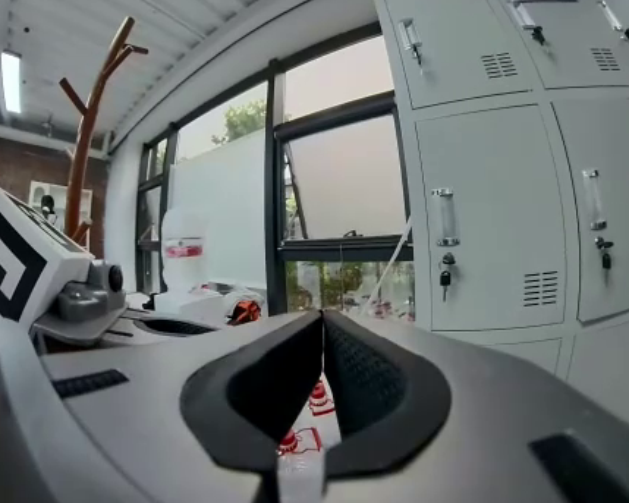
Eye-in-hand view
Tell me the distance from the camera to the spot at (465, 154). 13.2 inches
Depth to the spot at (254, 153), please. 62.5 inches
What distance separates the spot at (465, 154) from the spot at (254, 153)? 62.3 inches
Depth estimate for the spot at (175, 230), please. 42.0 inches
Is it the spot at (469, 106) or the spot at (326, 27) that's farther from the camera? The spot at (326, 27)
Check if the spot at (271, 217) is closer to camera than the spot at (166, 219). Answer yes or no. No
